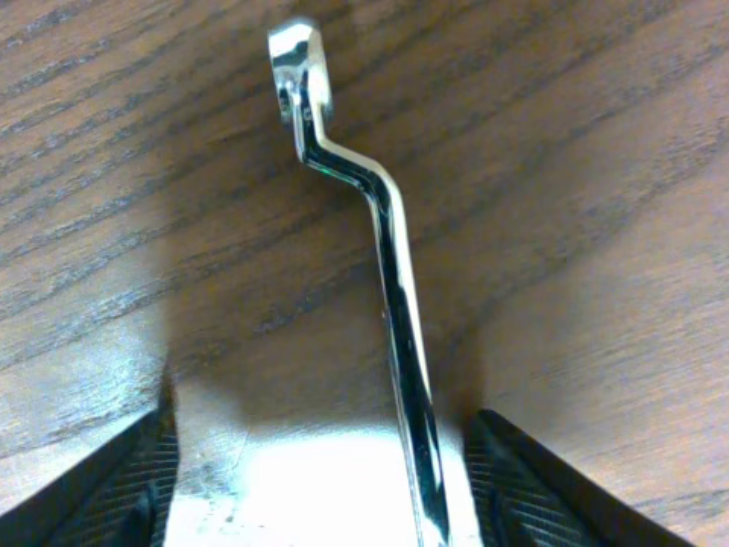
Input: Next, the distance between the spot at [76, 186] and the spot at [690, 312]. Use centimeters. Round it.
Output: approx 11 cm
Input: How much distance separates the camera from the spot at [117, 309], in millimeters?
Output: 88 mm, roughly.
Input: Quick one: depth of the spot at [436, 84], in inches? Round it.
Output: About 3 in.
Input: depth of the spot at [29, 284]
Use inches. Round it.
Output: The depth is 3 in.
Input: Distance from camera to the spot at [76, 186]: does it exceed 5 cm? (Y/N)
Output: Y
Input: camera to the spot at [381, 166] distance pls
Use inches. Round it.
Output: Estimated at 3 in.
